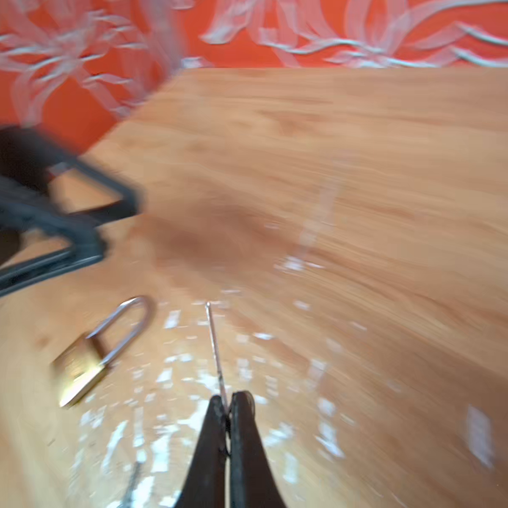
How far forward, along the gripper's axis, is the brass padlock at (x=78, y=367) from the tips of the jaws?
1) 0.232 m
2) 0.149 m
2
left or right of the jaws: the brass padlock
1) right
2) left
2
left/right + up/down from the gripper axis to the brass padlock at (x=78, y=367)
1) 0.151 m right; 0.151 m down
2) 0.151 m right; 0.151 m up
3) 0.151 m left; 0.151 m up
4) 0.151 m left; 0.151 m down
4
